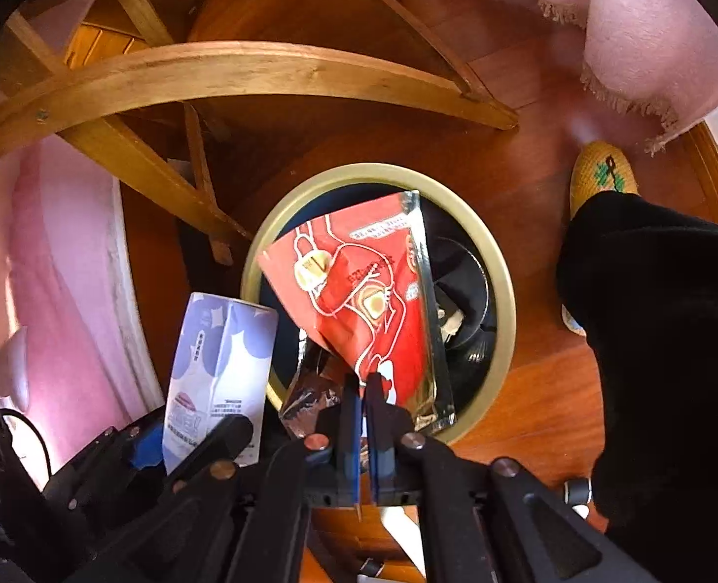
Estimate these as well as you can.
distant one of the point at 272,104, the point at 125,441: The point at 272,104.
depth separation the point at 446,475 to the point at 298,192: 6.9 inches.
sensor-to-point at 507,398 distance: 15.8 inches.
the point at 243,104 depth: 23.2 inches.
